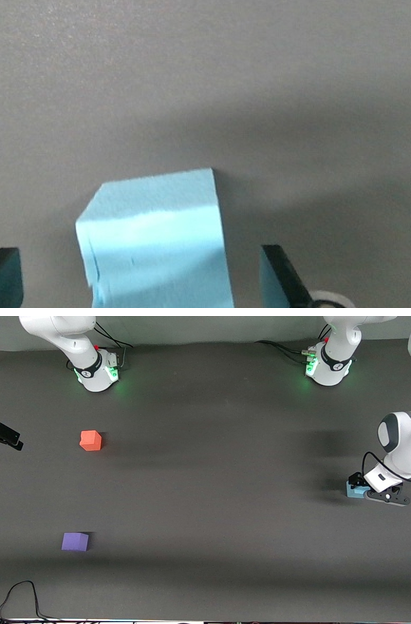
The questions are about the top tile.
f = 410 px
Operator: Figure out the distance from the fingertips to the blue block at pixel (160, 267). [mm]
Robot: 13 mm
